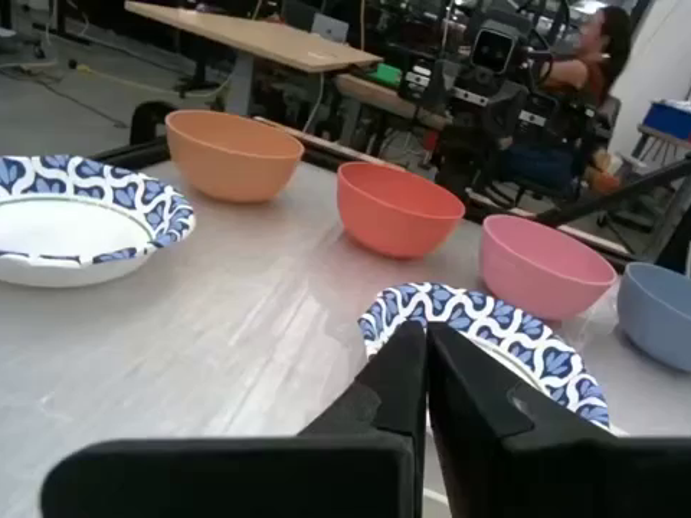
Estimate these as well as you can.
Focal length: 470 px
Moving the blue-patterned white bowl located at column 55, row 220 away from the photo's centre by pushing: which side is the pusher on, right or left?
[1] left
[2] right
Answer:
2
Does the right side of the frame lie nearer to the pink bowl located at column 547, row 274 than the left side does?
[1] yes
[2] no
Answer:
1
